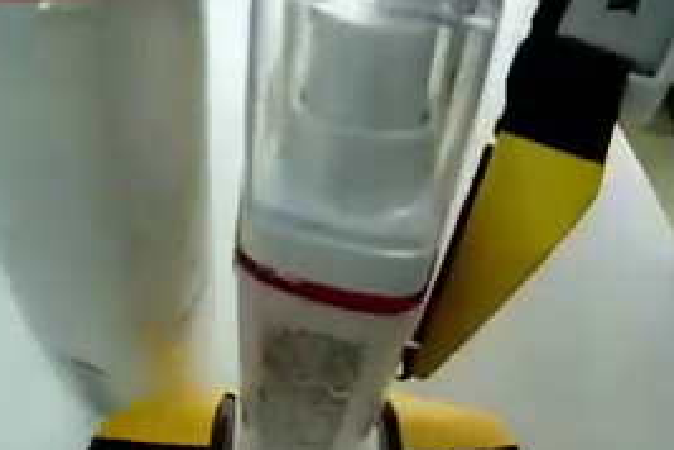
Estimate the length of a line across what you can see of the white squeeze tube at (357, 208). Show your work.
True size ≈ 2.5 cm
Edges: (246, 182), (443, 229)
Apparent size = √((443 - 246)² + (229 - 182)²) = 203 px
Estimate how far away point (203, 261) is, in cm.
10.1
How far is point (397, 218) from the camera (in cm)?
6.0
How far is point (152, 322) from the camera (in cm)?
9.3
